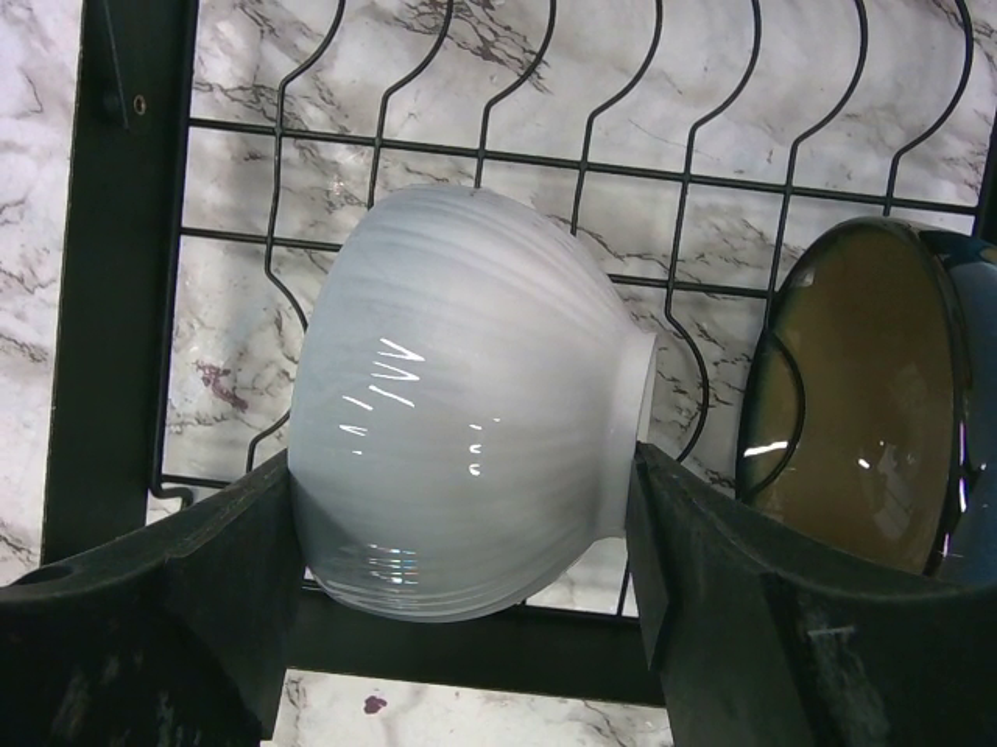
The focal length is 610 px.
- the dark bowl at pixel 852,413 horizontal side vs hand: right
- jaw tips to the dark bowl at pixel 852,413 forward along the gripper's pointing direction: 3.2 centimetres
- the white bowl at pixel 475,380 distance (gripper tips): 4.1 centimetres
